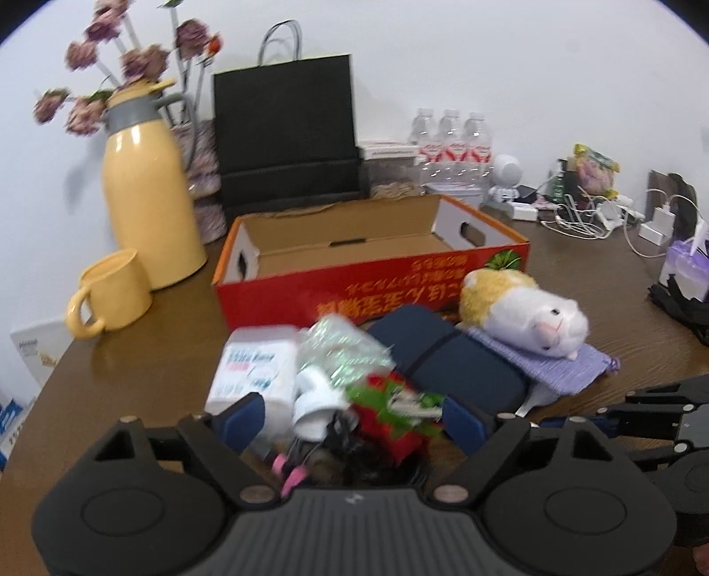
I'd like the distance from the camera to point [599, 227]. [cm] ~57.8cm
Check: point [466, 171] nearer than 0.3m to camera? no
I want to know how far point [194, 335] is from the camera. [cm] ~33.4cm
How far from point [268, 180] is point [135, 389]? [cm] ~42.4cm
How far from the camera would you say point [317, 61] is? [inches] ~17.0in
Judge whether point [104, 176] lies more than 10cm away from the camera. yes
